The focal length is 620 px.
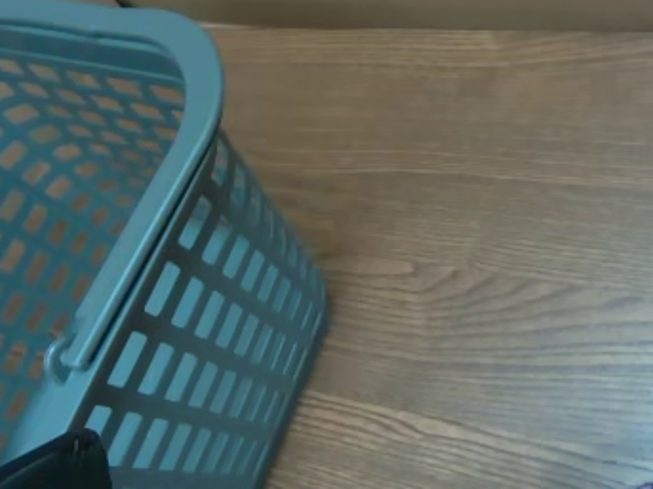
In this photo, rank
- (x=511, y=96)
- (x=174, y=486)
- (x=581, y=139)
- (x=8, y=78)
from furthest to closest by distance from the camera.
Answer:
(x=511, y=96) → (x=581, y=139) → (x=8, y=78) → (x=174, y=486)

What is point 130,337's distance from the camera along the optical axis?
1.009 feet

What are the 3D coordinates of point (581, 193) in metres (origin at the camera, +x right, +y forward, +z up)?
(0.214, 0.495, 0.043)

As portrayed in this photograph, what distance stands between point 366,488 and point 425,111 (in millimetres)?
342

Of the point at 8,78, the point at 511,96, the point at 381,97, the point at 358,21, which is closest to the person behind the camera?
the point at 8,78

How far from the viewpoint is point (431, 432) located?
0.467 metres

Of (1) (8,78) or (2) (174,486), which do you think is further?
(1) (8,78)

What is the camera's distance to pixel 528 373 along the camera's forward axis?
0.454m

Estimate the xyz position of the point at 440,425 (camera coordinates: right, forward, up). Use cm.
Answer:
(8.8, 46.6, -13.9)

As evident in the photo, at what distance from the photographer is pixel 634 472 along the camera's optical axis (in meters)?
0.399

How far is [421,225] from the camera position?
54.1 centimetres

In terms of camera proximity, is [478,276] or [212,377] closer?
[212,377]

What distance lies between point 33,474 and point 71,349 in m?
0.193

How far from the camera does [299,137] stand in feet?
2.083

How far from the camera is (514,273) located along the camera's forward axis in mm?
490

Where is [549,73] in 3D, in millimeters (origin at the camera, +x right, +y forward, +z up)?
(208, 553, 160)

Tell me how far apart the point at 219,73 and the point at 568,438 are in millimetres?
338

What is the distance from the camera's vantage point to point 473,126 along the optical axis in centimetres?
56.2

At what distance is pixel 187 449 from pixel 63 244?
0.888ft

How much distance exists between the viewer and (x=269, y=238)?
15.61 inches

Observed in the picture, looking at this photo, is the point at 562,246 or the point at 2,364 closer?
the point at 562,246

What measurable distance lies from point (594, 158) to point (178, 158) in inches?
14.39

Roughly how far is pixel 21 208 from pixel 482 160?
0.382m
